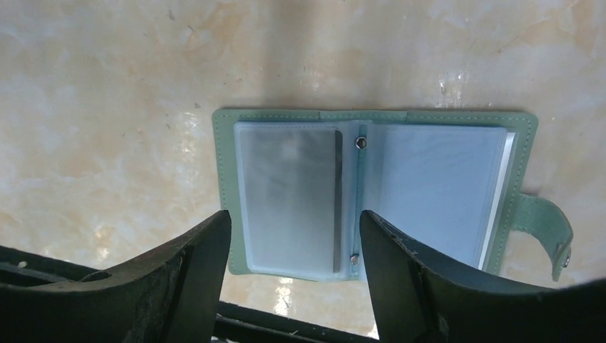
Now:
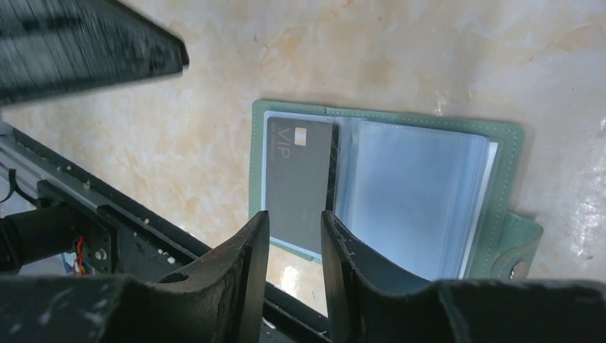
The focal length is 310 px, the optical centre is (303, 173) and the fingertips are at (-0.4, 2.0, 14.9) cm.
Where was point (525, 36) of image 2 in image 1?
[494, 28]
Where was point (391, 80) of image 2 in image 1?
[364, 72]
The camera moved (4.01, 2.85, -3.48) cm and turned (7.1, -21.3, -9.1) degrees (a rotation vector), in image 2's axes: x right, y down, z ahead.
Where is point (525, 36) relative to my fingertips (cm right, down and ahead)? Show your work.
Match in image 1: (494, 28)
Lens distortion: small
Corrected for the turn = (494, 28) rotated by (-7.1, 21.3, 9.1) degrees = (723, 77)
Disparity in x = 723 - 525 = 198 px
Pixels from centre = 723 - 303 = 420 px
Depth = (focal length * move right - pixels from centre * move ahead) / disparity = (310 * 4.01 - 420 * (-3.48)) / 198 = (1243.1 - (-1461.6)) / 198 = 2704.7 / 198 = 13.7 cm
Right of the camera ≈ 10.0 cm
Down from the camera ≈ -6.1 cm
Offset = (right, down, depth) - fingertips = (10.0, -6.1, 13.7) - (-0.4, 2.0, 14.9) = (10.4, -8.1, -1.2) cm
If I closed now, would that point be between the fingertips? no
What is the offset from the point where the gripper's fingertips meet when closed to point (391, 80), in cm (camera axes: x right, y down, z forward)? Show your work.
Match in image 1: (364, 72)
Lens distortion: small
Corrected for the turn = (364, 72) rotated by (-7.1, 21.3, 9.1) degrees = (510, 122)
Disparity in x = 510 - 391 = 119 px
Pixels from centre = 510 - 303 = 207 px
Depth = (focal length * move right - pixels from centre * move ahead) / disparity = (310 * 4.01 - 207 * (-3.48)) / 119 = (1243.1 - (-720.36)) / 119 = 1963.46 / 119 = 16.5 cm
Right of the camera = (x - centre x) * depth / focal length = (391 - 303) * 16.5 / 310 = 4.7 cm
Down from the camera = (y - centre y) * depth / focal length = (80 - 173) * 16.5 / 310 = -5.0 cm
Offset = (right, down, depth) - fingertips = (4.7, -5.0, 16.5) - (-0.4, 2.0, 14.9) = (5.1, -7.0, 1.6) cm
If I closed now, would that point be between the fingertips? no
